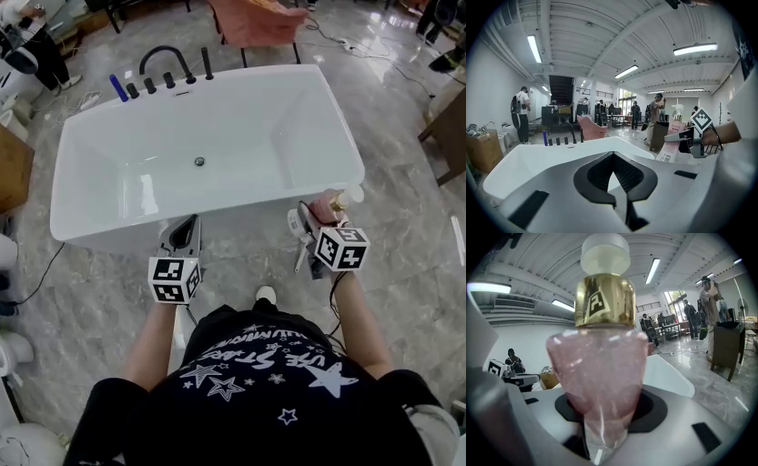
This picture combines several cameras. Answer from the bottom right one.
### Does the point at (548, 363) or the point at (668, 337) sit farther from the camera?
point at (668, 337)

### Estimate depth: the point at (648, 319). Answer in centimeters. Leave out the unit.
244

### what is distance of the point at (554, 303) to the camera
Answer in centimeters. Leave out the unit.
150

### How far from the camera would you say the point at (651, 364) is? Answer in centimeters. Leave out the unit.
77

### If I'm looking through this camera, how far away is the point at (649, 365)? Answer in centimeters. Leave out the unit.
78

